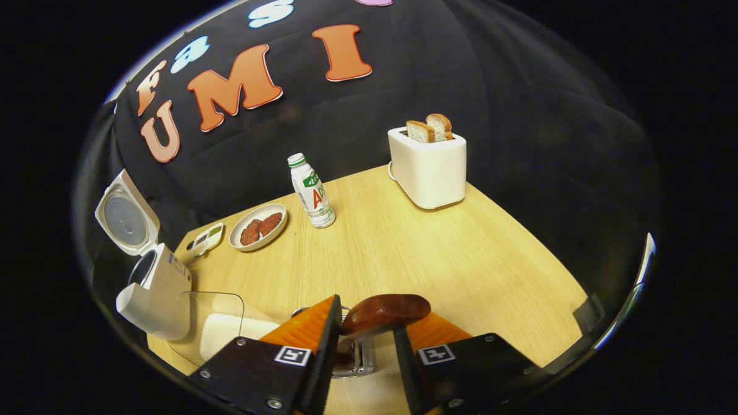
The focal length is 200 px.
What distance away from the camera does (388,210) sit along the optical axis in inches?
18.21

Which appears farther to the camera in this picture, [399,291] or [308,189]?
[308,189]

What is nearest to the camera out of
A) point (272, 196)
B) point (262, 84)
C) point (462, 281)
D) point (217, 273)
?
point (462, 281)

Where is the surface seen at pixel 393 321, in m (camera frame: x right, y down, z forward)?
(0.014, 0.070, 0.090)

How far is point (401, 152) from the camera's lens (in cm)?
40.3

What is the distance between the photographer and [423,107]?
627 millimetres

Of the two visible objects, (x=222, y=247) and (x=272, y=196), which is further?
(x=272, y=196)

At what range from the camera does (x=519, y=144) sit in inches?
20.90

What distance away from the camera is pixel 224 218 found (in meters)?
0.673

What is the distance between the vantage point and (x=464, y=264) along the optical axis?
28.3 centimetres

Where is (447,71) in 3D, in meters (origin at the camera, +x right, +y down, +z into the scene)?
(0.302, -0.585, 0.531)

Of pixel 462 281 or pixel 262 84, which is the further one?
pixel 262 84

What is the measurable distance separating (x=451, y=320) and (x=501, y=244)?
0.179 m

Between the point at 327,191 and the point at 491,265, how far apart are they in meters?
0.516

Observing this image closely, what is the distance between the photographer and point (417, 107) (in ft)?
2.059

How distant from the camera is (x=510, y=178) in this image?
0.631 metres

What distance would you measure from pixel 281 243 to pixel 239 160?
18.14 inches

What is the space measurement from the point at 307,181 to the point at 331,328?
0.348 meters

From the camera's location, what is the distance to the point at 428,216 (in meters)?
0.407

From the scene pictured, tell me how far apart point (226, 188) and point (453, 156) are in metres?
0.846

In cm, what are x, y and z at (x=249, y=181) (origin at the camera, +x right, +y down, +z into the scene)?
(-48.2, -12.4, 69.3)

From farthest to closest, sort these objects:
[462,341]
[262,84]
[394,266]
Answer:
[262,84] → [394,266] → [462,341]

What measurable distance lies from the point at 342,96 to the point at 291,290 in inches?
25.67
